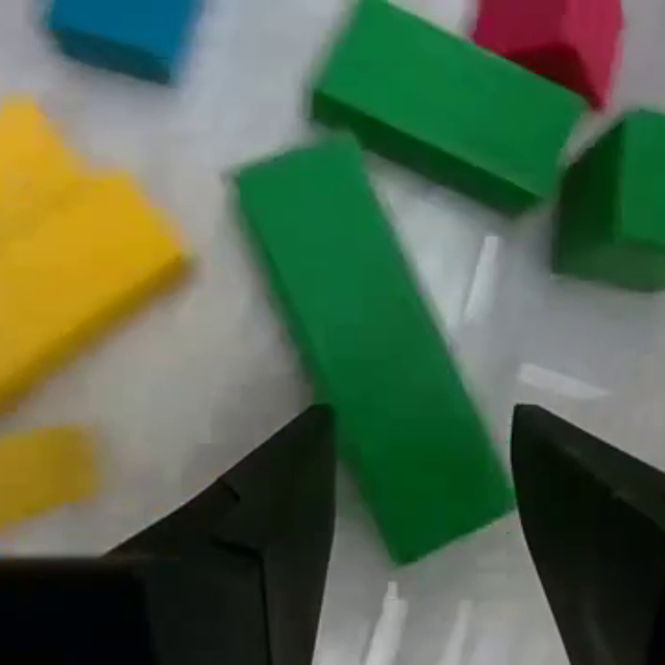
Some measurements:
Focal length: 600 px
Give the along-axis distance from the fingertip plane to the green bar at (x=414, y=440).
About 14 mm
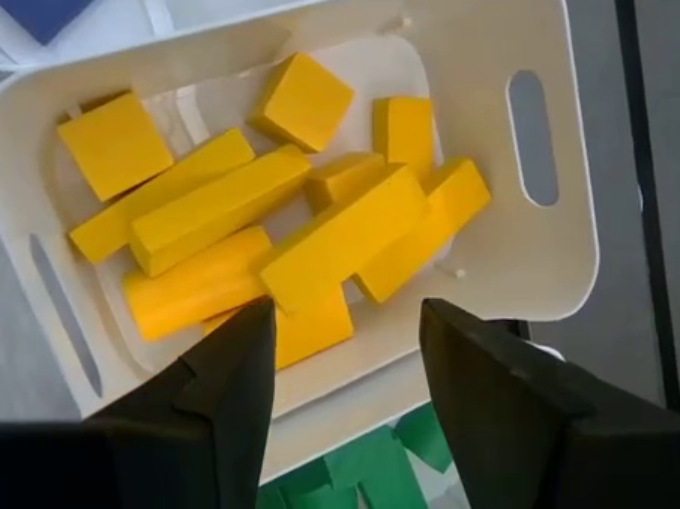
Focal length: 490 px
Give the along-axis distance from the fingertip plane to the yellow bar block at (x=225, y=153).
About 98 mm
